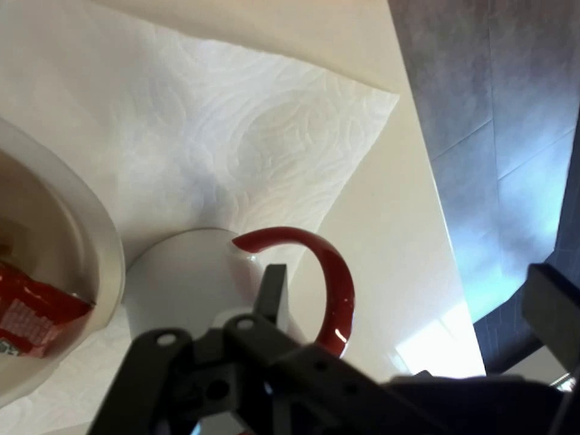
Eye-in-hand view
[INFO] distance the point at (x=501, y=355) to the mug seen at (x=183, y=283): 418.7 centimetres
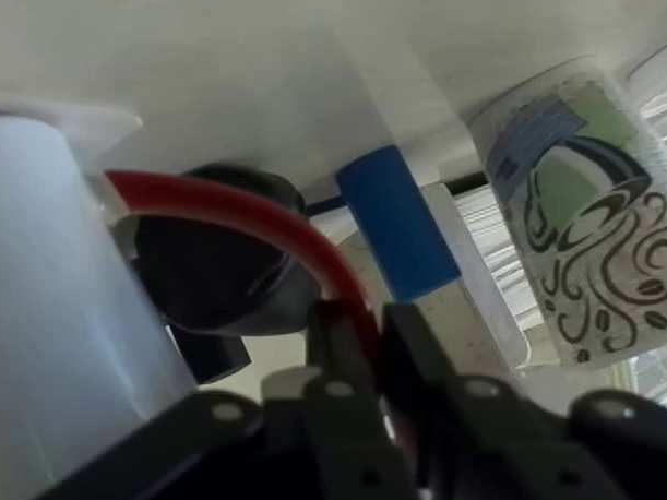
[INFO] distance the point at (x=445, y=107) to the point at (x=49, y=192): 20.1 centimetres
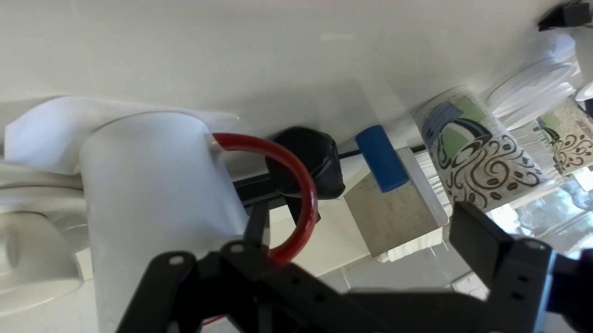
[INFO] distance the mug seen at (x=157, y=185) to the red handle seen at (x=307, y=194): 7.4 centimetres
